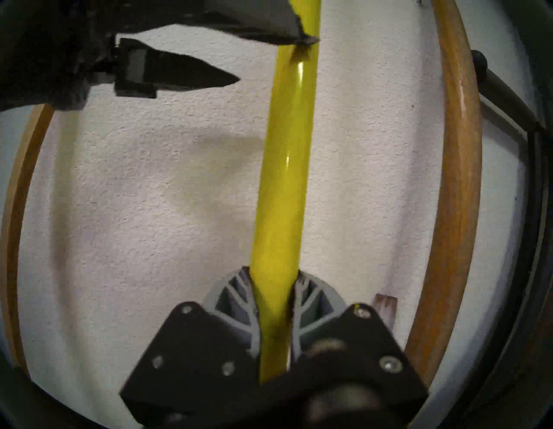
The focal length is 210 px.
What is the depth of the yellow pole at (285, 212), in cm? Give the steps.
Real span ≈ 2.4 cm
Edges: (257, 209), (303, 214)
Apparent span = √((303 - 257)² + (214 - 209)²) = 46 px
Depth = focal length × real span / apparent span = 210 × 2.4 / 46 = 11.0 cm
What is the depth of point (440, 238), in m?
0.156
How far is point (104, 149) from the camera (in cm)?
19.4
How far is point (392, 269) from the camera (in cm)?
22.1
